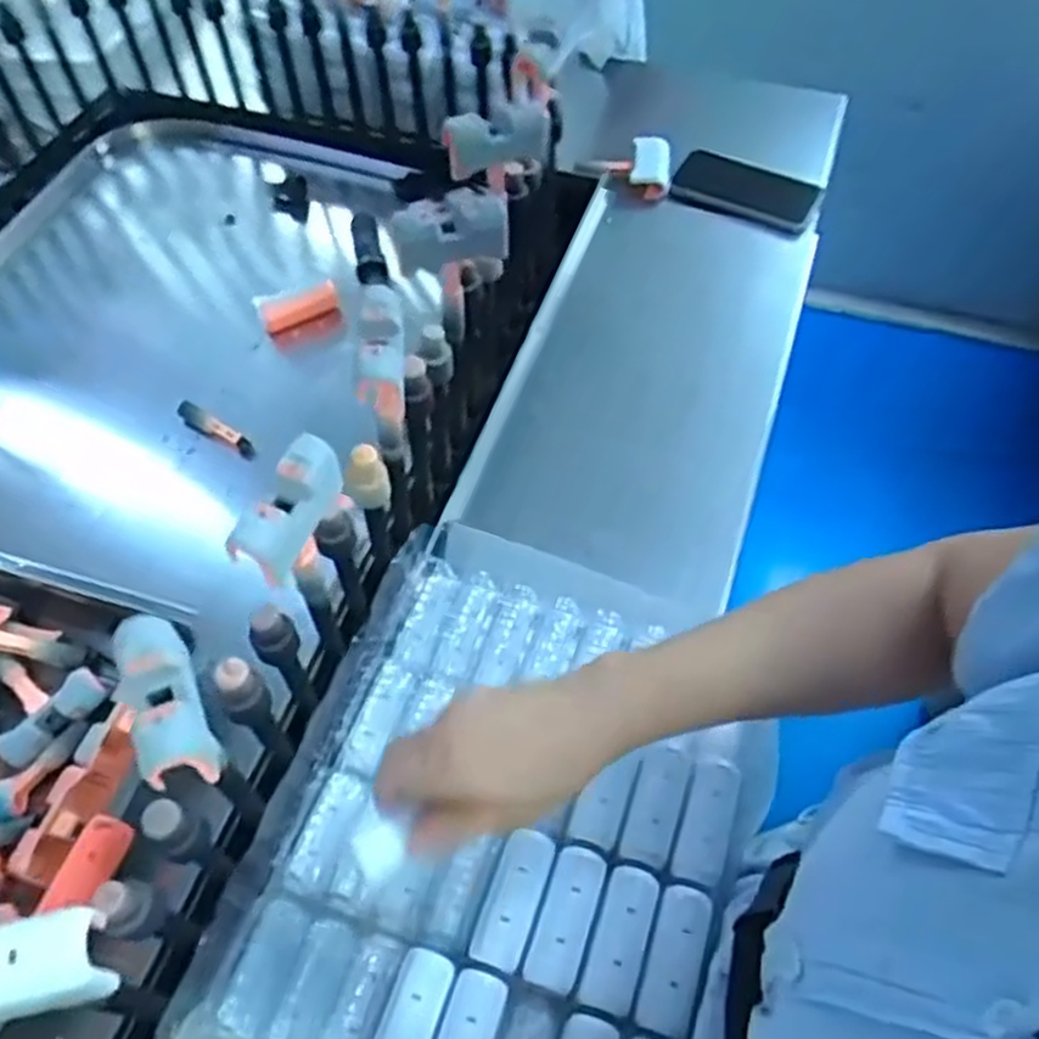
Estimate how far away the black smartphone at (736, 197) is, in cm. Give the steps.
Edge pixels: (675, 171), (814, 212)
Physical size across the line of sight ≈ 15.3 cm
Size in the image = √((814 - 675)² + (212 - 171)²) = 145 px
Focal length ≈ 870 px
Distance from the camera = focal length × physical size / size in the image = 870 × 15.3 / 145 = 91.8 cm
